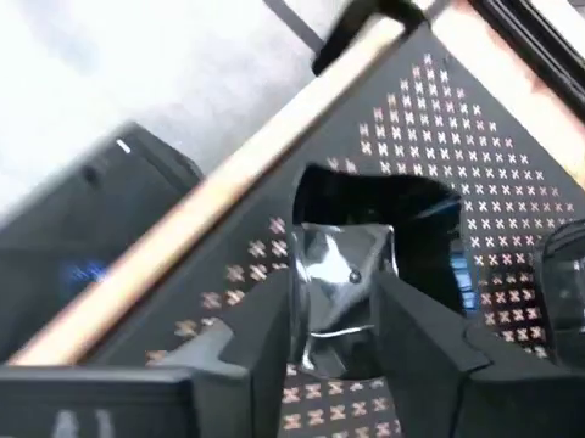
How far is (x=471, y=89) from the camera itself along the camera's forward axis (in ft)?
0.85

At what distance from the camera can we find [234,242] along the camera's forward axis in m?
0.18

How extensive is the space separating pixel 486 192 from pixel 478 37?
1.252ft

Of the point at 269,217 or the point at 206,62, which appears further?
the point at 206,62

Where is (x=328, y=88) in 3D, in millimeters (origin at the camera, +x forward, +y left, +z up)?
(274, -25, 91)

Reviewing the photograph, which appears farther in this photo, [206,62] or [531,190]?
[206,62]

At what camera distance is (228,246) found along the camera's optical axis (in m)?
0.18

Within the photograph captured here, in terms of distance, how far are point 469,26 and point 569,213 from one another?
0.36 meters

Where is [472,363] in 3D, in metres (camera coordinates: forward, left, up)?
(0.059, -0.028, -0.022)

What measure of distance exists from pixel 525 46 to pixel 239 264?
1.848 feet

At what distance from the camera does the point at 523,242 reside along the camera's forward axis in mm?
243

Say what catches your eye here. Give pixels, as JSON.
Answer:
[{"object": "angular plate", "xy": [340, 274]}]

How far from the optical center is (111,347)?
6.07 inches

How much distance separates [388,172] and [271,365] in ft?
0.55

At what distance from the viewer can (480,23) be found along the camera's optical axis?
527 millimetres

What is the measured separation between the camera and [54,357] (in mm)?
168

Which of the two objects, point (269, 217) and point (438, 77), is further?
point (438, 77)

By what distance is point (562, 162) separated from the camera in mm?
519
